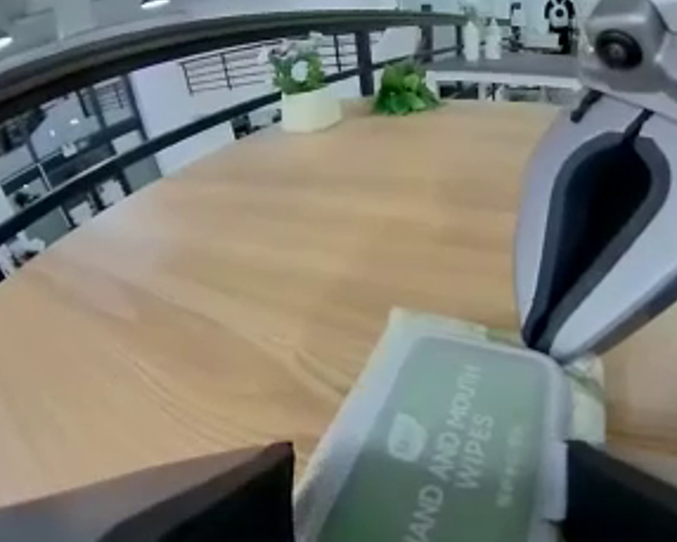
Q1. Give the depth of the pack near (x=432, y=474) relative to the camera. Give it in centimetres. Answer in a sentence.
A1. The pack near (x=432, y=474) is at a depth of 9.1 cm.

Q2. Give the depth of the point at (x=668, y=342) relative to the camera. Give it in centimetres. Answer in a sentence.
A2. The point at (x=668, y=342) is at a depth of 16.4 cm.

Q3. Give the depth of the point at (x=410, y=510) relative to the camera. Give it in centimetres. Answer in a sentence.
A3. The point at (x=410, y=510) is at a depth of 8.5 cm.

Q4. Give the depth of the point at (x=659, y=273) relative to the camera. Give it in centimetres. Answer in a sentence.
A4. The point at (x=659, y=273) is at a depth of 8.3 cm.

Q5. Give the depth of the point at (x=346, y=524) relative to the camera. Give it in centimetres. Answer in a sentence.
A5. The point at (x=346, y=524) is at a depth of 8.7 cm.

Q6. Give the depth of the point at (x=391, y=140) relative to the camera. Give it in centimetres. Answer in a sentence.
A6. The point at (x=391, y=140) is at a depth of 56.6 cm.

